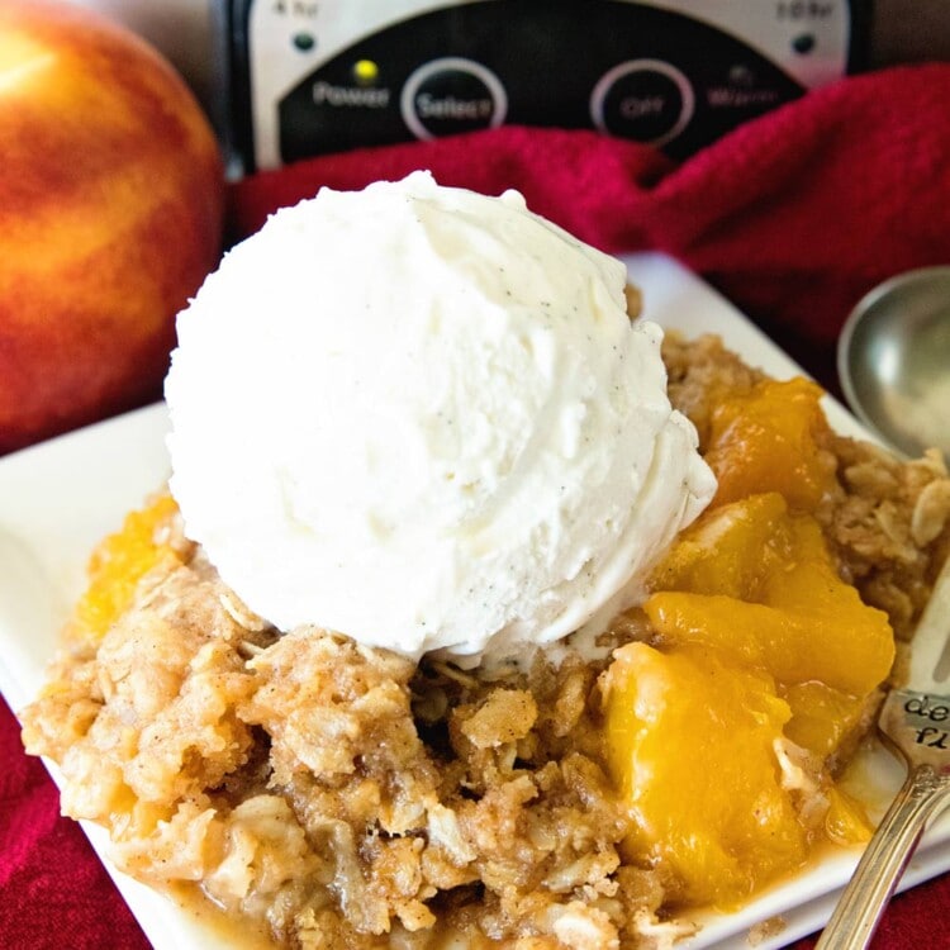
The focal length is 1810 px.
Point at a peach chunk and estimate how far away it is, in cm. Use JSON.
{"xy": [701, 770], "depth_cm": 20.5}
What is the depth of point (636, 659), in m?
0.209
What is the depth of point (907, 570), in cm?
24.4
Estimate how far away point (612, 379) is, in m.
0.208
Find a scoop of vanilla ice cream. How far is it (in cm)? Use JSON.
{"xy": [424, 423], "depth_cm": 19.9}
